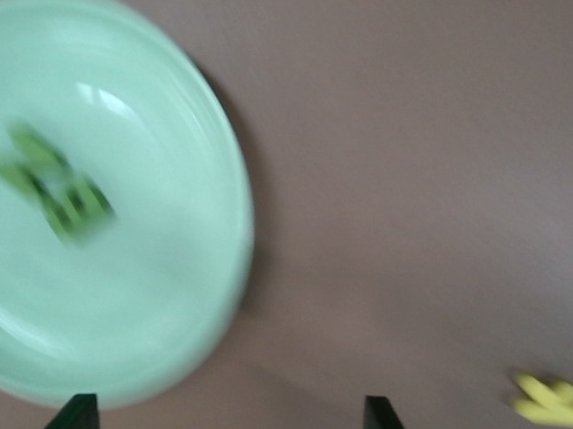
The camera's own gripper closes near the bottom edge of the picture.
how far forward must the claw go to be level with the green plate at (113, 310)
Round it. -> 9 cm.
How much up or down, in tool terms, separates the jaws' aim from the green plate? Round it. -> Up 2 cm.
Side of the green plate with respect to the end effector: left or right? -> Left.
